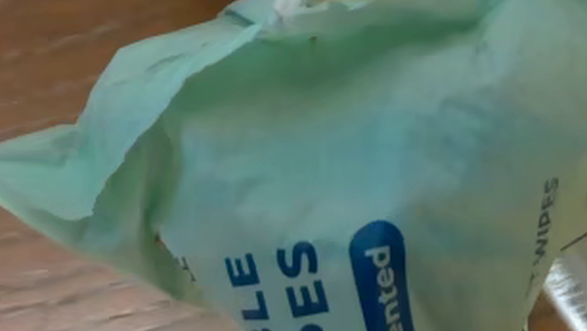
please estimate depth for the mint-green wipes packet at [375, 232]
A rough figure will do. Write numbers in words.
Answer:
Seven centimetres
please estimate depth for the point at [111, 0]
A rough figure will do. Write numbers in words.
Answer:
Thirteen centimetres
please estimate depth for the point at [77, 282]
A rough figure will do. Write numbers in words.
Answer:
Fourteen centimetres
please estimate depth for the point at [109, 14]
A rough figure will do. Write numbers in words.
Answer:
Thirteen centimetres
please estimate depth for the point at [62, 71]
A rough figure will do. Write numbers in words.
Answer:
Thirteen centimetres
